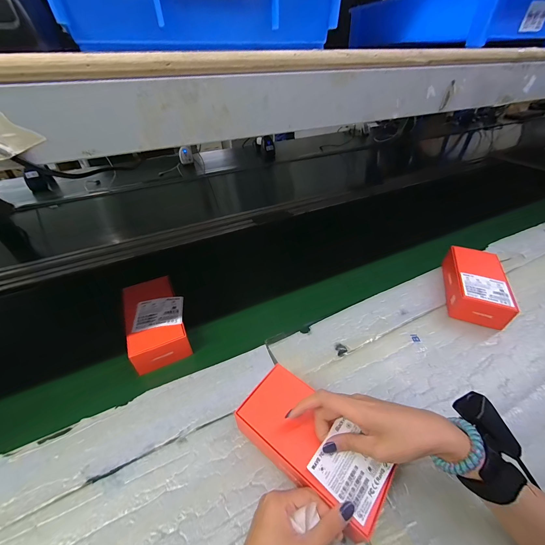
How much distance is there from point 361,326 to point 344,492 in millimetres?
280

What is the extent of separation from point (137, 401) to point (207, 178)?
117.1cm

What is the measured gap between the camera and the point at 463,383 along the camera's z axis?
0.41 meters

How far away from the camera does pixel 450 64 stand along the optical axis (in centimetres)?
30.7

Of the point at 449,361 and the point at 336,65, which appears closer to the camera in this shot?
the point at 336,65

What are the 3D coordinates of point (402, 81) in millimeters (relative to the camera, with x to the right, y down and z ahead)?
(146, -215, 288)

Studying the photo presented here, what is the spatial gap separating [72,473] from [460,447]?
44.8cm

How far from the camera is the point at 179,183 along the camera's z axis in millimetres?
1239

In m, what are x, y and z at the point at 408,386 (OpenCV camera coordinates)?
(0.218, 0.184, 0.412)

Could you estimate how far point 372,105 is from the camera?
29.3 centimetres

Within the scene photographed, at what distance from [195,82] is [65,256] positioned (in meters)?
0.71

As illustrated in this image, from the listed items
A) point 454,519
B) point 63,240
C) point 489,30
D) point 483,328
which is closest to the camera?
point 454,519

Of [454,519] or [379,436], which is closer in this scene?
[379,436]

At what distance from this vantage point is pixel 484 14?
0.33 metres

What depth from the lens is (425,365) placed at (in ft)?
1.44

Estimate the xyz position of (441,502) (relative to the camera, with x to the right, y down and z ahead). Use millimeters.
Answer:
(204, 278, 309)

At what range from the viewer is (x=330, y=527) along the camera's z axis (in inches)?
9.45

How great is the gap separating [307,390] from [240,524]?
162mm

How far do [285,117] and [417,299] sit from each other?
0.47m

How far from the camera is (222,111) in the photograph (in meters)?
0.23

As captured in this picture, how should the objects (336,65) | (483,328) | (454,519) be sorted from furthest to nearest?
(483,328) > (454,519) > (336,65)

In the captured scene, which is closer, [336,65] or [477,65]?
[336,65]

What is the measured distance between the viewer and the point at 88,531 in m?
0.28
